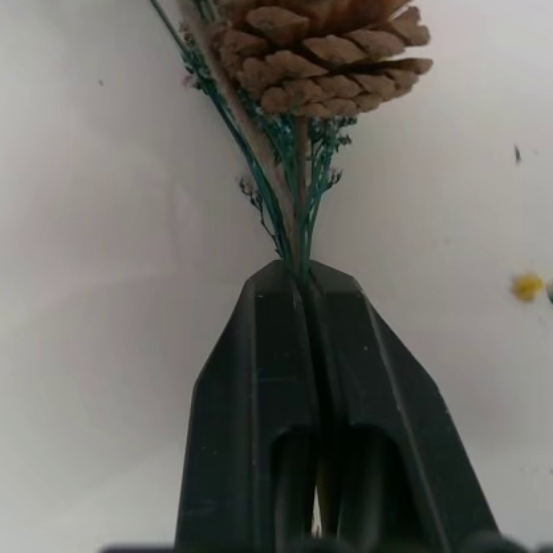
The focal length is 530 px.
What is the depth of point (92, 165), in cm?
11.1
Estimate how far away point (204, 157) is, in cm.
11.0
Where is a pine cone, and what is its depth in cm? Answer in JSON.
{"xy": [308, 35], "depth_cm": 8.6}
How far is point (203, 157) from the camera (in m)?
0.110
